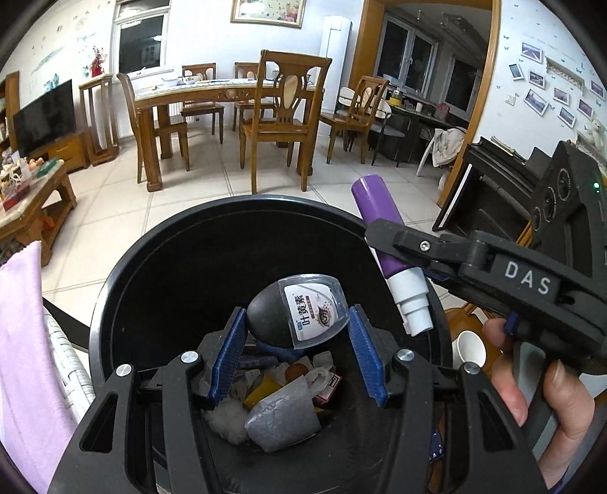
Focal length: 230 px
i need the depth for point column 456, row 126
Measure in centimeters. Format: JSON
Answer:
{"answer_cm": 310.3}
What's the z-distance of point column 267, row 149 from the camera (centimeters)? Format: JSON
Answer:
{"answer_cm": 224.5}
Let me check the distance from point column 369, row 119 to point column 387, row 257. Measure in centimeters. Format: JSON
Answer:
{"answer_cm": 242.0}
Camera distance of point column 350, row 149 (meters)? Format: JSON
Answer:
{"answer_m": 2.572}
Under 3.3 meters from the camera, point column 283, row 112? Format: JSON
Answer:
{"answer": true}
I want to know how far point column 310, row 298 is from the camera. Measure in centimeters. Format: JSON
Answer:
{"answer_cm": 12.1}
